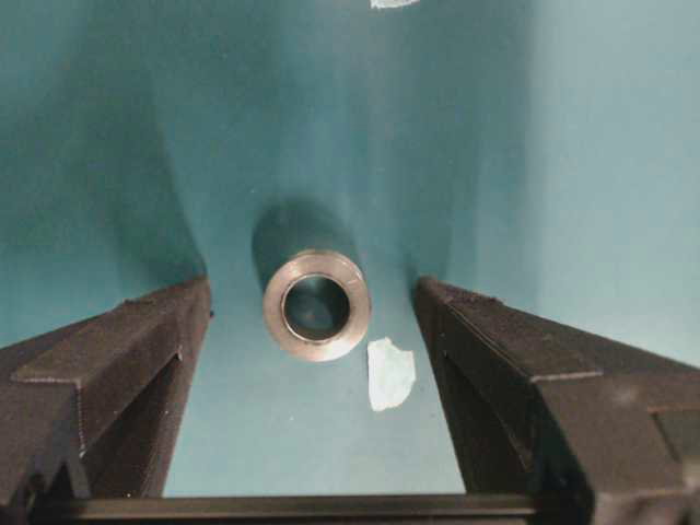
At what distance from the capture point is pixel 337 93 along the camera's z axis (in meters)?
0.16

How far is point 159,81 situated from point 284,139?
3.1 cm

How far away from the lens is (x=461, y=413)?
138 millimetres

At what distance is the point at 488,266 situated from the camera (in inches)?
6.44

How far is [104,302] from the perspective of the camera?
163mm

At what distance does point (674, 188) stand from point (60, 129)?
0.461 feet

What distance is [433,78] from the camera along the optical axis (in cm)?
15.6

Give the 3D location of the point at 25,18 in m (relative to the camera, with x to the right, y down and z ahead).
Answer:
(-0.067, -0.052, 0.150)

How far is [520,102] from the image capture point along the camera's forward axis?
158 millimetres

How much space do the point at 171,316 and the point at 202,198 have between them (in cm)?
3.8

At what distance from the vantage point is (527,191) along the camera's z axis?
16.1cm

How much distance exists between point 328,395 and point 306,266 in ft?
0.11

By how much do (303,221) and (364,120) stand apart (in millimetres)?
27

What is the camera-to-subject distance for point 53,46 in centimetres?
15.2

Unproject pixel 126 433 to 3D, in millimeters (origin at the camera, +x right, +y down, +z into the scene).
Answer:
(-37, 31, 123)

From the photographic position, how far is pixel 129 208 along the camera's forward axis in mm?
159

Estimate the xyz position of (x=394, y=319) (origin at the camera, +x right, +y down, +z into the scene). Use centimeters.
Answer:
(1.4, 1.5, 16.5)

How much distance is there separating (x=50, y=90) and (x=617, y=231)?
0.435 ft
